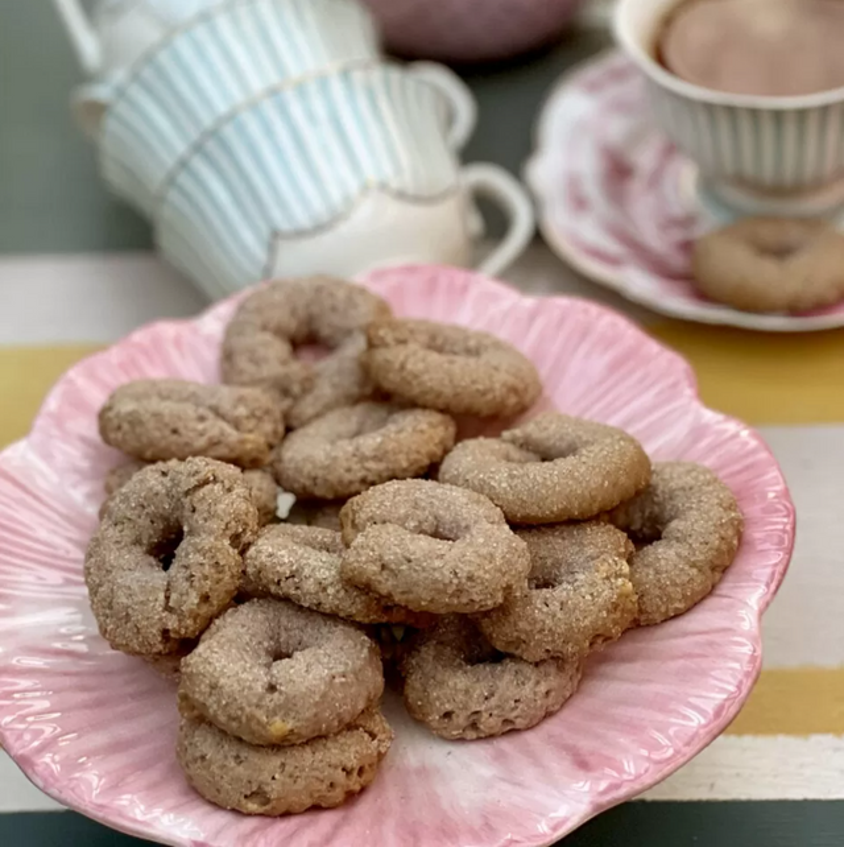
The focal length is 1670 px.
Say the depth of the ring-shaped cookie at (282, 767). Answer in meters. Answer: 0.445 meters
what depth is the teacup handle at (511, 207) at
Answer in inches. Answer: 25.9 inches
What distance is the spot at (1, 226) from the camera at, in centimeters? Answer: 72.1 centimeters
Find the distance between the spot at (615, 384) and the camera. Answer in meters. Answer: 0.549 meters
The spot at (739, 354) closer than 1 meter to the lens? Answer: yes
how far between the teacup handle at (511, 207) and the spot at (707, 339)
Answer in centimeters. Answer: 9.6 centimeters
